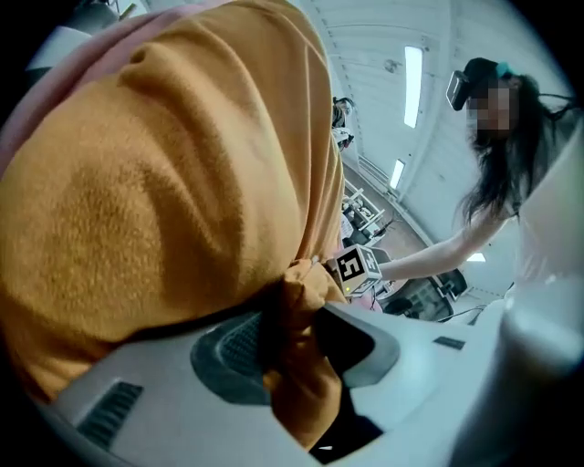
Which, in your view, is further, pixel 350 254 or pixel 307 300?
pixel 350 254

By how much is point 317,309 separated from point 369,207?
4818 mm

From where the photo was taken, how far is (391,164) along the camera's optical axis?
308.1 centimetres

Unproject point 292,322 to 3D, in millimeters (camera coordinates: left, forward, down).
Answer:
(0, 87, 62)

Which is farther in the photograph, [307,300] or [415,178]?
[415,178]

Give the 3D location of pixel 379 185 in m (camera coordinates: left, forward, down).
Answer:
(-2.936, 4.069, -1.675)

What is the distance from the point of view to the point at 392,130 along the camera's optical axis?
210.6 cm

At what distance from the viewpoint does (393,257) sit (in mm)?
3862

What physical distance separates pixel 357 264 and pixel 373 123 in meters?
3.867

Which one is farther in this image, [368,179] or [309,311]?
[368,179]

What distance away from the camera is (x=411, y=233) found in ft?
12.157

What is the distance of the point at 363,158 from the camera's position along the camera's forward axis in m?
3.896

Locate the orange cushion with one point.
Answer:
[163, 182]

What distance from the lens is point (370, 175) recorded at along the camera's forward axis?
4.135m

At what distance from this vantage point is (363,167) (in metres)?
4.137

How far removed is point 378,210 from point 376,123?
247.6cm

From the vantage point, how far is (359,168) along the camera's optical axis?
4313 mm

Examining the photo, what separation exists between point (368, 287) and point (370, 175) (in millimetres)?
5060
